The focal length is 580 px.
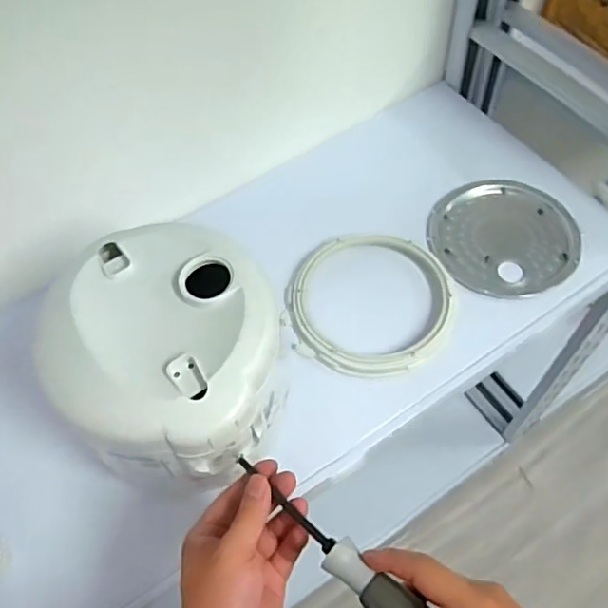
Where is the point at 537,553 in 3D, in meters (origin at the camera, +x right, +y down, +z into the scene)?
(0.599, 0.641, 1.485)

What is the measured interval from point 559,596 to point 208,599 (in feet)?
4.55

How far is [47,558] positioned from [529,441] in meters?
1.32

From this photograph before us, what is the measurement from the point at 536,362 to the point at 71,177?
1.13m

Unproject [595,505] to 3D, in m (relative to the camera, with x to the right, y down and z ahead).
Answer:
(0.767, 0.532, 1.523)

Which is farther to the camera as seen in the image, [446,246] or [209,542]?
[446,246]

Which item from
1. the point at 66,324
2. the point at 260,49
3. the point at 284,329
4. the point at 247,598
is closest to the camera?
the point at 247,598

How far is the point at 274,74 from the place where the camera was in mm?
876

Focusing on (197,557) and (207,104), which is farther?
(207,104)

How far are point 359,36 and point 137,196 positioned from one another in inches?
16.32

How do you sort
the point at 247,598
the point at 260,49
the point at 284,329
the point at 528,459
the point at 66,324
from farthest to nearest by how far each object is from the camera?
the point at 528,459 > the point at 260,49 > the point at 284,329 > the point at 66,324 > the point at 247,598

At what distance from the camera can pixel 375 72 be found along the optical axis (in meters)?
0.89

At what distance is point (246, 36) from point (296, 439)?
1.905 ft

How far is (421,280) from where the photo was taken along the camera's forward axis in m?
0.72

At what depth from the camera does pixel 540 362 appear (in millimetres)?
1412

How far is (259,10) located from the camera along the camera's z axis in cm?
82.8

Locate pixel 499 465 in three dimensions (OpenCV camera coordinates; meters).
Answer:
(0.542, 0.447, 1.605)

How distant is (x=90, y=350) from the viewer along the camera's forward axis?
453mm

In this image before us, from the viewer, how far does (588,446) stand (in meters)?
1.56

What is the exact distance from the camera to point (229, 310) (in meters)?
0.47

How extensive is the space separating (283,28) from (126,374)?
2.024 feet

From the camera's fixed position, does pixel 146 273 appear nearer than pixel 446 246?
Yes

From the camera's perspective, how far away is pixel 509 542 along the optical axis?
1.48m
